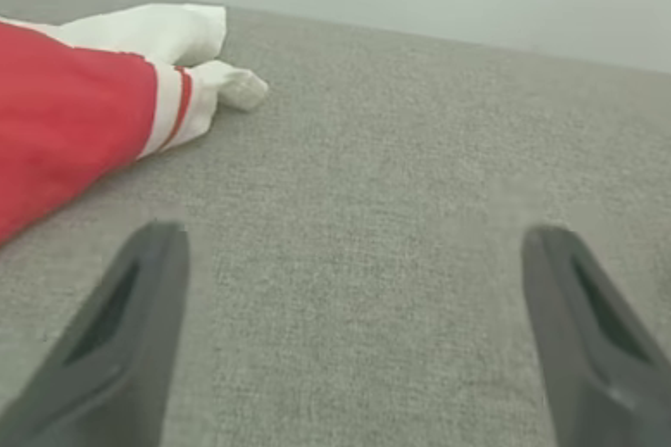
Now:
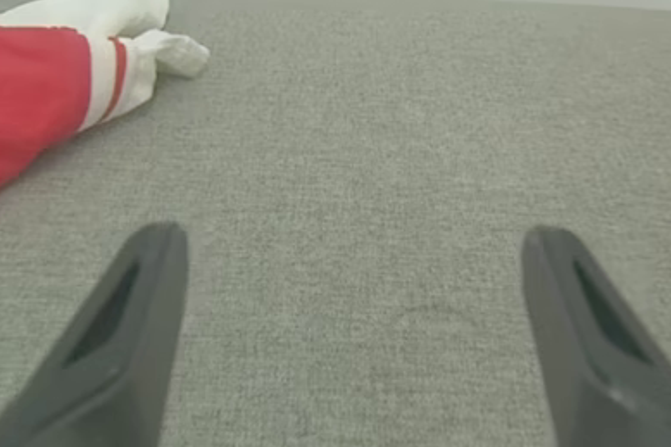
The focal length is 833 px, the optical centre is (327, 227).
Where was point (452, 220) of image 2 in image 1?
[511, 289]
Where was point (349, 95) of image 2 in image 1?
[406, 146]
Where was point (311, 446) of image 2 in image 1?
out of view
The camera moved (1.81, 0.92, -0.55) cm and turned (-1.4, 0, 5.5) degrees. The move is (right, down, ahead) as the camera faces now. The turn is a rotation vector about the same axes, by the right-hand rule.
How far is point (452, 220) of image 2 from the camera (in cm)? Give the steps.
Same point in image 1: (511, 289)
Lens distortion: small
Corrected for the turn = (511, 289) rotated by (1.4, 0, -5.5) degrees = (515, 251)
Disparity in x = 515 - 452 = 63 px
Pixels from centre = 515 - 327 = 188 px
Depth = (focal length × move right - pixels from centre × move ahead) / disparity = (833 × 1.81 - 188 × (-0.55)) / 63 = (1507.73 - (-103.4)) / 63 = 1611.13 / 63 = 25.6 cm
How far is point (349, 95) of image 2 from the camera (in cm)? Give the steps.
Same point in image 1: (406, 146)
Lens distortion: small
Corrected for the turn = (406, 146) rotated by (1.4, 0, -5.5) degrees = (397, 118)
Disparity in x = 397 - 349 = 48 px
Pixels from centre = 397 - 327 = 70 px
Depth = (focal length × move right - pixels from centre × move ahead) / disparity = (833 × 1.81 - 70 × (-0.55)) / 48 = (1507.73 - (-38.5)) / 48 = 1546.23 / 48 = 32.2 cm
